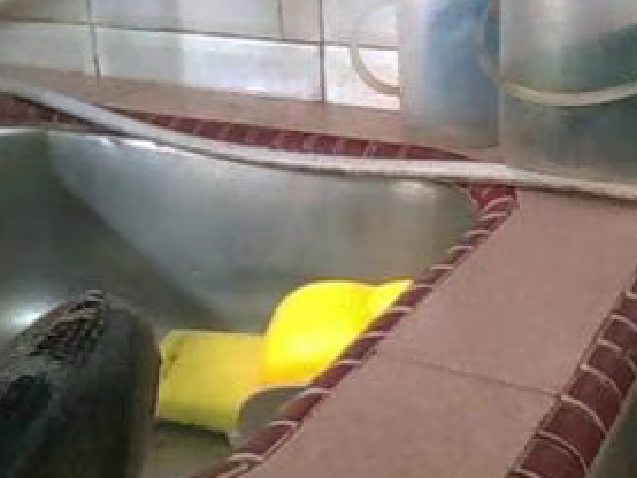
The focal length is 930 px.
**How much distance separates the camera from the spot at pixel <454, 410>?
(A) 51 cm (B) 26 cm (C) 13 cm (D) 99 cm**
B

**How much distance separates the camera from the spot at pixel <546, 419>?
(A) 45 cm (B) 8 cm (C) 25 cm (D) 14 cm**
C

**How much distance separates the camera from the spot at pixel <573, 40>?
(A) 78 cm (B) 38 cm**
B

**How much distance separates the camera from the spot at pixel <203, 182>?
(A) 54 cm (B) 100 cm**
A

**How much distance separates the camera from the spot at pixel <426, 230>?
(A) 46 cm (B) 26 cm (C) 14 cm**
A

